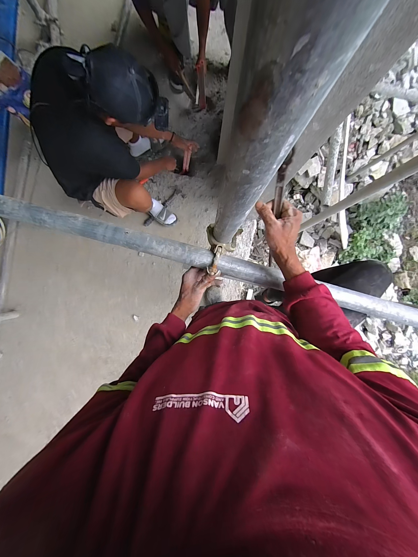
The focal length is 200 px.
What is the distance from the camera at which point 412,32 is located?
0.33 m

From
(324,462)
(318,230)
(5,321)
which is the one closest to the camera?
(324,462)

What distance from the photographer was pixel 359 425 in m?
0.17

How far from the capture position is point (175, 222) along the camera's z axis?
1.32 m

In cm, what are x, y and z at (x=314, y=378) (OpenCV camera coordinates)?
(12.0, 11.4, 22.6)

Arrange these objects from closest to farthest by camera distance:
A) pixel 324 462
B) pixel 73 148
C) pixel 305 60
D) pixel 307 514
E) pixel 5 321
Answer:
pixel 305 60 → pixel 307 514 → pixel 324 462 → pixel 73 148 → pixel 5 321

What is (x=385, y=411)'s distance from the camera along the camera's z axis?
19.3 cm

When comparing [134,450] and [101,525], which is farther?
[134,450]

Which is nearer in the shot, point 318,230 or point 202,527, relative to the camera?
point 202,527

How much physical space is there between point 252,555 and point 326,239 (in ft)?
9.39

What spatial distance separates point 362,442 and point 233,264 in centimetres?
35.3

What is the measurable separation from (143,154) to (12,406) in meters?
1.94

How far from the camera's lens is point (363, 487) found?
0.13m

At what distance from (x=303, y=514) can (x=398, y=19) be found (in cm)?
63.8

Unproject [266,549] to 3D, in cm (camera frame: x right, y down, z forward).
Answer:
(3.0, 14.1, 10.4)

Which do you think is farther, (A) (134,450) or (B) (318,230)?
(B) (318,230)

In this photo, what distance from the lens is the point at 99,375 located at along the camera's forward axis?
4.448ft

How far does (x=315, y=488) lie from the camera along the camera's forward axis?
0.416 ft

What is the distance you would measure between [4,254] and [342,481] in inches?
75.02

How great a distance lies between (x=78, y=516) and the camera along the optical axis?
0.12m

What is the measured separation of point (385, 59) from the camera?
1.216 feet

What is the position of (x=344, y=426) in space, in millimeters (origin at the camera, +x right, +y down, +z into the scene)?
(115, 126, 168)

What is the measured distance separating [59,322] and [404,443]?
1.72 meters
